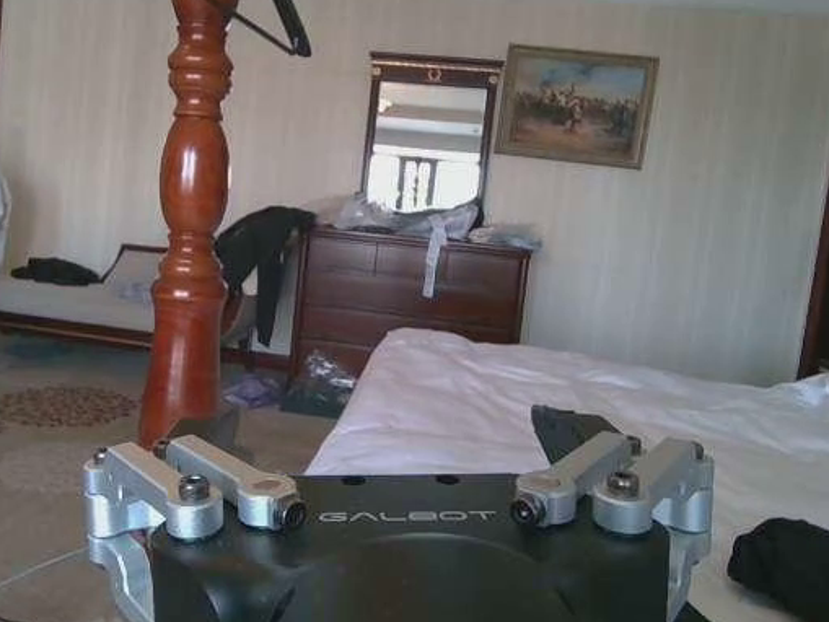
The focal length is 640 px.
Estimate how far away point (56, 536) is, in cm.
171.7
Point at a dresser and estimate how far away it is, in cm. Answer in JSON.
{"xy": [362, 279], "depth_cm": 329.2}
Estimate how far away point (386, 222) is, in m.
3.32
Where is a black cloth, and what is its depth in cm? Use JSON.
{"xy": [811, 569], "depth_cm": 51.5}
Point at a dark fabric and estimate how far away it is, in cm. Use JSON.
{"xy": [44, 271], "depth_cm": 375.4}
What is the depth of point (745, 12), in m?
3.40
